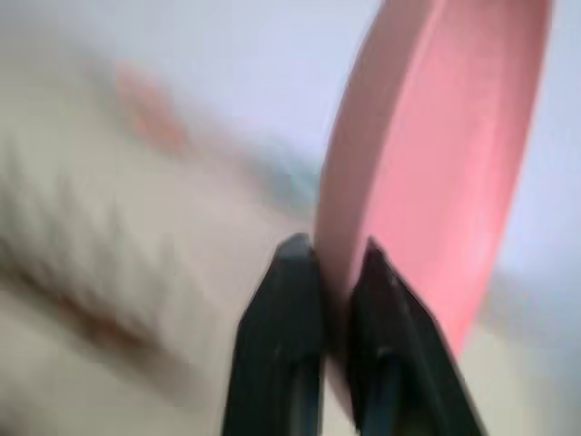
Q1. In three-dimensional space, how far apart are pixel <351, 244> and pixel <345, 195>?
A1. about 9mm

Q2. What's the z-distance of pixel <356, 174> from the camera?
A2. about 65mm

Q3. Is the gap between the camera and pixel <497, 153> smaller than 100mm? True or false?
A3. false

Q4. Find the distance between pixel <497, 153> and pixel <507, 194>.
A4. about 29mm

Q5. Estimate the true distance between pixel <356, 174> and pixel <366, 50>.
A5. about 27mm

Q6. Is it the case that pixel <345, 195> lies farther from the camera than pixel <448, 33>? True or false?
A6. false

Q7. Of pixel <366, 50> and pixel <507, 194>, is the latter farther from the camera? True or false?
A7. true

